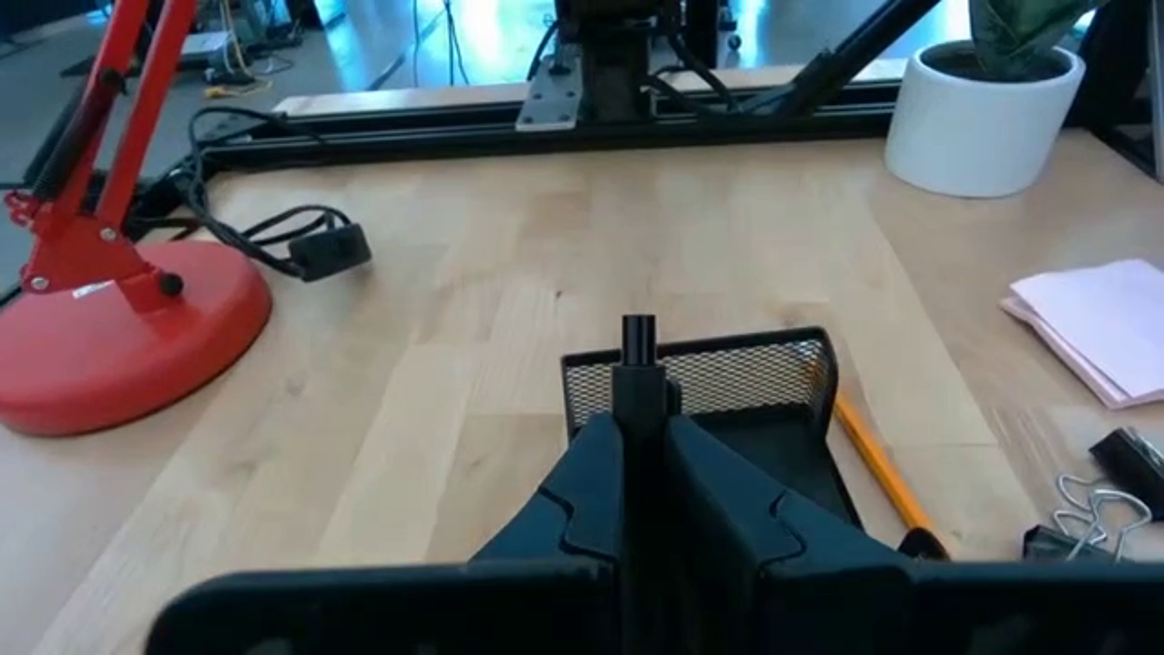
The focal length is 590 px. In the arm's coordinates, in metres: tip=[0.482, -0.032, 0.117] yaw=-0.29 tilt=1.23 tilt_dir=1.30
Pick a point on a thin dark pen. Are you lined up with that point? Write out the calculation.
Thin dark pen: pixel (635, 342)
Spot straight below the gripper: (641, 436)
Error right in the picture ≈ -0.001 m
Error up in the picture ≈ 0.009 m
Picture right, in the arm's axes = (cos(yaw), sin(yaw)) = (cos(-0.29), sin(-0.29)) = (0.958, -0.286)
Picture up, in the arm's axes = (-sin(yaw), cos(yaw)) = (0.286, 0.958)
Move = error right * picture right + error up * picture up = -0.001 * (0.958, -0.286) + 0.009 * (0.286, 0.958) = (0.002, 0.009) m
Target = tip + move = (0.482, -0.032) + (0.002, 0.009) = (0.484, -0.023) m
Distance to move = sqrt(0.002^2 + 0.009^2) = 0.009 m
Lined up (within 0.02 m)? 0.009 < 0.02, so yes
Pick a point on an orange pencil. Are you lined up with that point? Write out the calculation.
Orange pencil: pixel (875, 461)
Spot straight below the gripper: (641, 436)
Error right in the picture ≈ 0.100 m
Error up in the picture ≈ 0.078 m (measured in the arm's xy plane; from this camera angle, the point appears below the landing spot)
Picture right, in the arm's axes = (cos(yaw), sin(yaw)) = (cos(-0.29), sin(-0.29)) = (0.958, -0.286)
Picture up, in the arm's axes = (-sin(yaw), cos(yaw)) = (0.286, 0.958)
Move = error right * picture right + error up * picture up = 0.100 * (0.958, -0.286) + 0.078 * (0.286, 0.958) = (0.118, 0.046) m
Target = tip + move = (0.482, -0.032) + (0.118, 0.046) = (0.600, 0.014) m
Distance to move = sqrt(0.118^2 + 0.046^2) = 0.127 m
Lined up (within 0.02 m)? 0.127 >= 0.02, so no
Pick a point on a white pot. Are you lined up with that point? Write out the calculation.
White pot: pixel (984, 110)
Spot straight below the gripper: (641, 436)
Error right in the picture ≈ 0.224 m
Error up in the picture ≈ 0.283 m
Picture right, in the arm's axes = (cos(yaw), sin(yaw)) = (cos(-0.29), sin(-0.29)) = (0.958, -0.286)
Picture up, in the arm's axes = (-sin(yaw), cos(yaw)) = (0.286, 0.958)
Move = error right * picture right + error up * picture up = 0.224 * (0.958, -0.286) + 0.283 * (0.286, 0.958) = (0.296, 0.207) m
Target = tip + move = (0.482, -0.032) + (0.296, 0.207) = (0.778, 0.175) m
Distance to move = sqrt(0.296^2 + 0.207^2) = 0.361 m
Lined up (within 0.02 m)? 0.361 >= 0.02, so no
